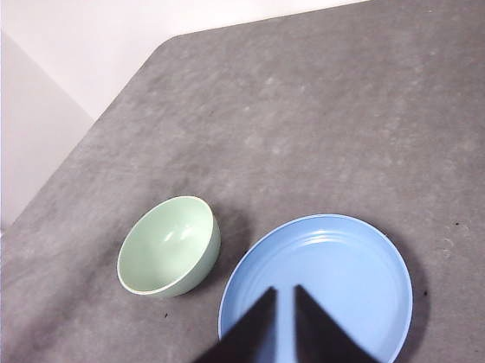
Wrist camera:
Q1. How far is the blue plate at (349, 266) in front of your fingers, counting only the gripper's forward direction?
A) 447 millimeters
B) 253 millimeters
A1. B)

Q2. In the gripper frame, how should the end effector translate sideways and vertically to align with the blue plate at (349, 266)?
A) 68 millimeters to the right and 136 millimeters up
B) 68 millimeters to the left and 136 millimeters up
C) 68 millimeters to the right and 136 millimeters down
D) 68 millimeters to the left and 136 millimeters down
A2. C)

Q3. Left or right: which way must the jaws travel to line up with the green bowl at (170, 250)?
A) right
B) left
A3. B)

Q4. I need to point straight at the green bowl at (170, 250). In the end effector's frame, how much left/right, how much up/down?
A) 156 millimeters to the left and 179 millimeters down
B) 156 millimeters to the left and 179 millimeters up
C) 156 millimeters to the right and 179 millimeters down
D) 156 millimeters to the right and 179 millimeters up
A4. A)

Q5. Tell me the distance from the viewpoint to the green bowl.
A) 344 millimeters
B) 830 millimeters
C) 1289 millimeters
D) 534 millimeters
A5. D)

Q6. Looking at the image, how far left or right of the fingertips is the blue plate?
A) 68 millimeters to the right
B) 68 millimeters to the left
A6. A)

